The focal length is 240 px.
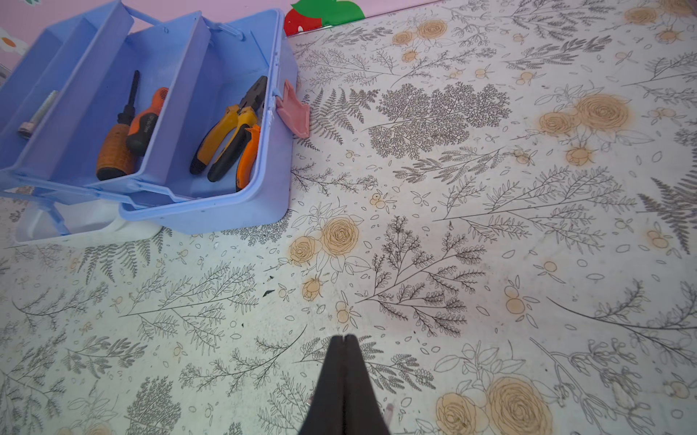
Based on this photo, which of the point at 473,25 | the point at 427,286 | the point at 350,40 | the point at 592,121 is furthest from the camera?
the point at 350,40

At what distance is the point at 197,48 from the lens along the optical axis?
0.947ft

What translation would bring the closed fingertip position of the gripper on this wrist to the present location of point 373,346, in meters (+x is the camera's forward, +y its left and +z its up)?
(0.109, -0.025, -0.055)

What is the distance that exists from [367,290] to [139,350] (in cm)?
24.3

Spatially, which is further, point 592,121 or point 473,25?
point 473,25

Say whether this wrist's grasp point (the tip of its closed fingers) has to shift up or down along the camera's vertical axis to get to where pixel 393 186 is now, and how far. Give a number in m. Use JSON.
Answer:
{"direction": "up", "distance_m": 0.075}

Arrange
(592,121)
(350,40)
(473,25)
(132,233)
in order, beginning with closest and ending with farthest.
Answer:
(592,121) < (132,233) < (473,25) < (350,40)

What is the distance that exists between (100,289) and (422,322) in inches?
14.55

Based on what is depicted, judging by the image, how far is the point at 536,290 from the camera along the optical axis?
0.192 m

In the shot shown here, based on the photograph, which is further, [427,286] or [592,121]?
[592,121]

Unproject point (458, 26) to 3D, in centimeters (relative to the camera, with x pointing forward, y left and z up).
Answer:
(33.0, -15.5, 23.5)

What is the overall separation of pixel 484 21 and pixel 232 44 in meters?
0.347

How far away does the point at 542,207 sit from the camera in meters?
0.216

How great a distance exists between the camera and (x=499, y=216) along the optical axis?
22.1 cm

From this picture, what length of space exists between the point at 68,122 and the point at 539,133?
0.453 metres

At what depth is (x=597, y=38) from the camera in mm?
272

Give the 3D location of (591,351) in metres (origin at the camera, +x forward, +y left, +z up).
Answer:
(0.171, -0.173, -0.092)

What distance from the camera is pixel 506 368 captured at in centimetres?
17.8

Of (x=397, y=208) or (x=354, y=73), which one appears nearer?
(x=397, y=208)

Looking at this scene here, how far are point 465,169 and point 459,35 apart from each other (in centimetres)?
19.7

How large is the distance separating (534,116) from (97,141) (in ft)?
1.496

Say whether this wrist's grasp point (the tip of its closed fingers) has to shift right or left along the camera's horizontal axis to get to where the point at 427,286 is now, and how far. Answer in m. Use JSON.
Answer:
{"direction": "right", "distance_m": 0.073}

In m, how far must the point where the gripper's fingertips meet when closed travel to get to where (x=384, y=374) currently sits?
0.126

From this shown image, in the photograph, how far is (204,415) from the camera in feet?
0.694

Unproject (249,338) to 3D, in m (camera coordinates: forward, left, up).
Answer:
(0.229, 0.089, -0.111)

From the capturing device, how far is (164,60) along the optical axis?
0.321 meters

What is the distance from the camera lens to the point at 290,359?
21.4cm
